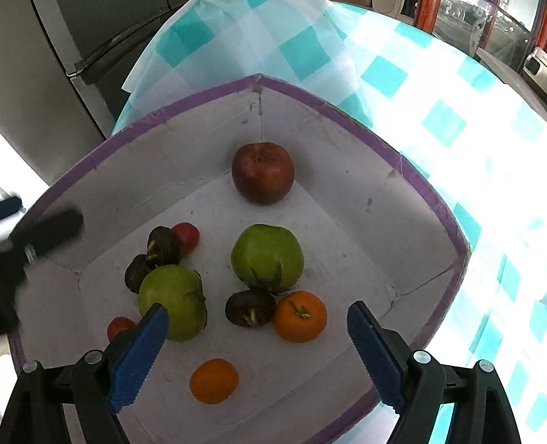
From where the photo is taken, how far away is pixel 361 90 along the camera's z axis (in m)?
0.301

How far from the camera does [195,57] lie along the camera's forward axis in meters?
0.197

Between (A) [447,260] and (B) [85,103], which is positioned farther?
(B) [85,103]

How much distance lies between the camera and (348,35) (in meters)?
0.295

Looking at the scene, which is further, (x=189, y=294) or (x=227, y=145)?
(x=227, y=145)

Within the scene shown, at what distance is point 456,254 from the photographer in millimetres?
136

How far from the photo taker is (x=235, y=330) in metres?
0.208

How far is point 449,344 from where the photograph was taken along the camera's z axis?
19.5cm

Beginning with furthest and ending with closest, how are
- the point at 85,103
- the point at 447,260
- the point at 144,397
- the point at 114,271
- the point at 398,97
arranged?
the point at 85,103
the point at 398,97
the point at 114,271
the point at 144,397
the point at 447,260

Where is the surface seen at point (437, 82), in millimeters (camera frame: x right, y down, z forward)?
(238, -206, 261)

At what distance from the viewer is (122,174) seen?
0.667 feet

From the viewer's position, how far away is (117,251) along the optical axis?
245mm

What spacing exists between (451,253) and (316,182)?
15.4cm

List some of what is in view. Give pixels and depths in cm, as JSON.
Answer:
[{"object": "white purple-rimmed cardboard box", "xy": [411, 173], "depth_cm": 15.9}, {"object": "loose dark fruit", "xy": [250, 308], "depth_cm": 18.5}, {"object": "teal-and-white checked bench", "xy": [440, 120], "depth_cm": 28.0}, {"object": "orange", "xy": [300, 316], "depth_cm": 18.0}]

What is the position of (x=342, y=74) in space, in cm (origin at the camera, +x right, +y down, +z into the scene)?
(9.3, -19.6, 28.0)

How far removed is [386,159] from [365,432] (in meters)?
0.240

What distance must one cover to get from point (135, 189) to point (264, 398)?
235 mm

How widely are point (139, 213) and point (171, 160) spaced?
71 mm
